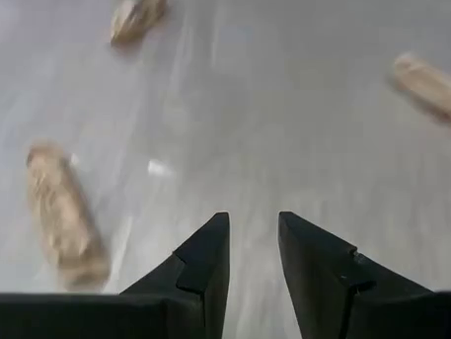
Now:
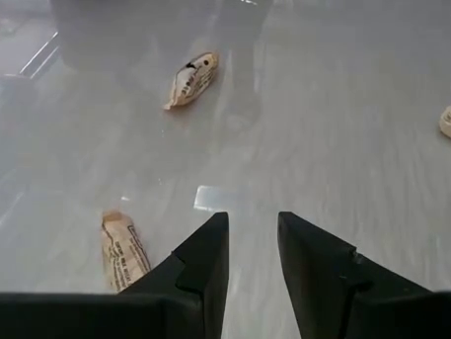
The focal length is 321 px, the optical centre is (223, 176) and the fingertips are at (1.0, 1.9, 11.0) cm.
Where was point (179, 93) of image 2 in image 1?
[121, 24]
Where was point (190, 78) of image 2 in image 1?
[135, 7]
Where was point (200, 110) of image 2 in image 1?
[148, 48]
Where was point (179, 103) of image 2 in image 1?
[121, 36]
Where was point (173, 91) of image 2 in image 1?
[114, 21]
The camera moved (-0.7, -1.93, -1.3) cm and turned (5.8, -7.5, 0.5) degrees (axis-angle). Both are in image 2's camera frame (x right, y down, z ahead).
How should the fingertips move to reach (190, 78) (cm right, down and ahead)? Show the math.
In image 1: (135, 7)
Lens distortion: small
With the camera's turn undone = (135, 7) rotated by (-5.8, 7.5, -0.5) degrees = (181, 51)
Shift in y = 51 - 78 = -27 px
Pixels from centre = 51 - 176 = -125 px
Depth = (focal length × move down - pixels from centre × move ahead) / shift = (321 × (-1.93) - (-125) × (-1.3)) / (-27) = (-619.53 - 162.5) / (-27) = -782.03 / (-27) = 29.0 cm
Right of the camera = (x - centre x) × depth / focal length = (190 - 223) × 29.0 / 321 = -3.0 cm
Down from the camera = (y - centre y) × depth / focal length = (78 - 176) × 29.0 / 321 = -8.9 cm
From the fingertips = (right, down, depth) - fingertips = (-3.0, -8.9, 29.0) - (1.0, 1.9, 11.0) = (-4.0, -10.8, 18.0) cm
If I closed now, would that point be between the fingertips? no
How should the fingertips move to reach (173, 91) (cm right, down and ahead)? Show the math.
In image 1: (114, 21)
Lens distortion: small
With the camera's turn undone = (114, 21) rotated by (-5.8, 7.5, -0.5) degrees = (161, 64)
Shift in y = 64 - 91 = -27 px
Pixels from centre = 64 - 176 = -112 px
Depth = (focal length × move down - pixels from centre × move ahead) / shift = (321 × (-1.93) - (-112) × (-1.3)) / (-27) = (-619.53 - 145.6) / (-27) = -765.13 / (-27) = 28.3 cm
Right of the camera = (x - centre x) × depth / focal length = (173 - 223) × 28.3 / 321 = -4.4 cm
Down from the camera = (y - centre y) × depth / focal length = (91 - 176) × 28.3 / 321 = -7.5 cm
From the fingertips = (right, down, depth) - fingertips = (-4.4, -7.5, 28.3) - (1.0, 1.9, 11.0) = (-5.4, -9.4, 17.3) cm
If I closed now, would that point be between the fingertips? no
